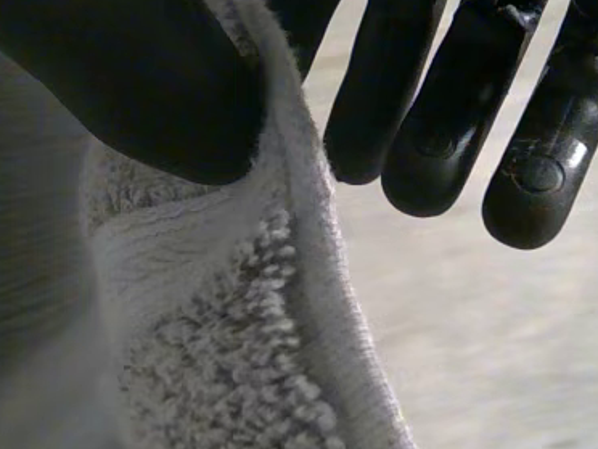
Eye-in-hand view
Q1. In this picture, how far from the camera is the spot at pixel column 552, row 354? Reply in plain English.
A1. That's 66.9 cm.

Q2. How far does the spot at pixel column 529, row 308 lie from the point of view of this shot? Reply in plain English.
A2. 67.8 cm from the camera.

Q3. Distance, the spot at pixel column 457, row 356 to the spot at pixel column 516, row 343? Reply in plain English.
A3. approx 7.5 cm

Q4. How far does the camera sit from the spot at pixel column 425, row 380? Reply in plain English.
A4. Approximately 61.8 cm.

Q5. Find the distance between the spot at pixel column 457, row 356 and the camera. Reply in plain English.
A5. I'd say 63.5 cm.

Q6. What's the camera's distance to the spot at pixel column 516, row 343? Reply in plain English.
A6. 66.1 cm, roughly.

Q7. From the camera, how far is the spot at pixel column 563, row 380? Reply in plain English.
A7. Estimated at 66.4 cm.

